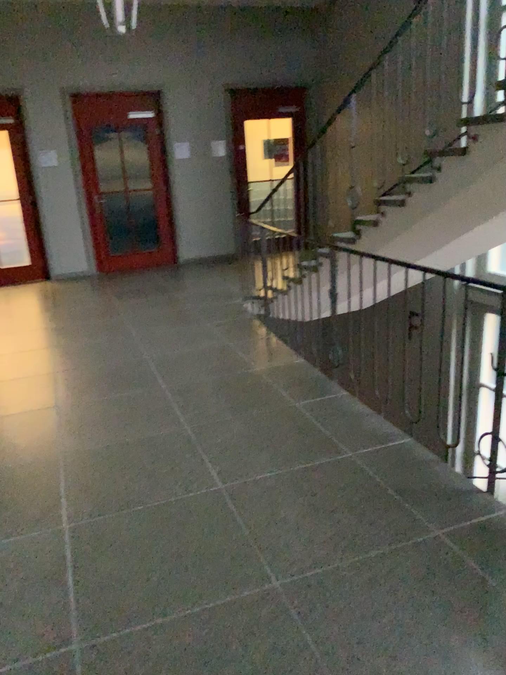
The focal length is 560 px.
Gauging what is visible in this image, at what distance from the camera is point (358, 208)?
4.31m

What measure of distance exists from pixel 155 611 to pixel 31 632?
400 millimetres

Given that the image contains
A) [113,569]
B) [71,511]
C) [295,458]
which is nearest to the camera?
[113,569]

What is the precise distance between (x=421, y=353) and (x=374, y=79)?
87.4 inches

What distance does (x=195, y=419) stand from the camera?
10.8ft

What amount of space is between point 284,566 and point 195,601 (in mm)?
352

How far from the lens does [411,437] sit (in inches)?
113

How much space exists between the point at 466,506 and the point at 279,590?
922 mm

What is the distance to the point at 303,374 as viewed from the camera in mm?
3852

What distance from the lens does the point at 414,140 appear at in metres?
3.64

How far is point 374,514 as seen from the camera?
7.68ft

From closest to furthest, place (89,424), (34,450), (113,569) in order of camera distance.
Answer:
1. (113,569)
2. (34,450)
3. (89,424)

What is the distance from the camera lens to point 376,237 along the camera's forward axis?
424 cm

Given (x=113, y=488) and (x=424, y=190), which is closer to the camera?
(x=113, y=488)

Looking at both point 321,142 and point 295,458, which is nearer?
point 295,458

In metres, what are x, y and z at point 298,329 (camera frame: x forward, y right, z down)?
(4.05, 0.33, 0.00)

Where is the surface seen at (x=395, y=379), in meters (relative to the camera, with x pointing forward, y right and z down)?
(2.99, 0.77, 0.27)

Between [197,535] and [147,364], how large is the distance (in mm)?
2123

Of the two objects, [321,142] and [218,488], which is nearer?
[218,488]

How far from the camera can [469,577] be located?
6.45 ft

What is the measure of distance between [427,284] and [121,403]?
79.4 inches

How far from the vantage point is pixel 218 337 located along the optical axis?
475 cm

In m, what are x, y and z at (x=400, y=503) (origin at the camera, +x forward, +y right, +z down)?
(2.40, 0.64, 0.75)
